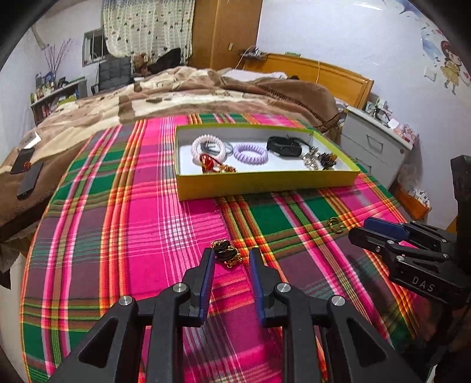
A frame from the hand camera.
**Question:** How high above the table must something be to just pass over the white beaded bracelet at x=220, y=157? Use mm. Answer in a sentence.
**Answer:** Its top is 25 millimeters up.

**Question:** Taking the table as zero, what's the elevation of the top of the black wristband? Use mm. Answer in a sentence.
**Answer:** Its top is 22 millimeters up.

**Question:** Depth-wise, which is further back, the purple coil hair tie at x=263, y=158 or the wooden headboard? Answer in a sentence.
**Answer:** That would be the wooden headboard.

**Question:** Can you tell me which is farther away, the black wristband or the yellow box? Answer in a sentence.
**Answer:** The black wristband is the farther one.

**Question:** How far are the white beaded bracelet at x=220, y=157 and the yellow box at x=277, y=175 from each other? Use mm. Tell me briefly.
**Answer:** Just about 92 millimeters.

